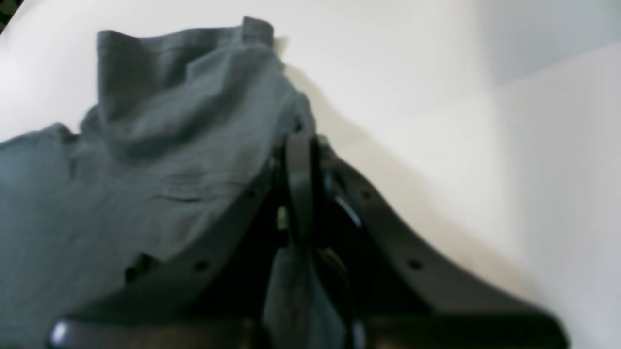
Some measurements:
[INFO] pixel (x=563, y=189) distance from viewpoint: 12.3 cm
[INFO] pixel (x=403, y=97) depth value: 16.6 cm
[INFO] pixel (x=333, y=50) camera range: 20.0 cm
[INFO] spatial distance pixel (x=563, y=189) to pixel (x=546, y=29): 10.4 cm
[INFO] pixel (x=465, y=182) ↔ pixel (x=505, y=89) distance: 6.3 cm
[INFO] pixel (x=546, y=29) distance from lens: 15.8 cm
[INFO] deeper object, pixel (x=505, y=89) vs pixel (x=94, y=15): pixel (x=94, y=15)
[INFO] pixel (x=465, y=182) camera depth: 13.6 cm
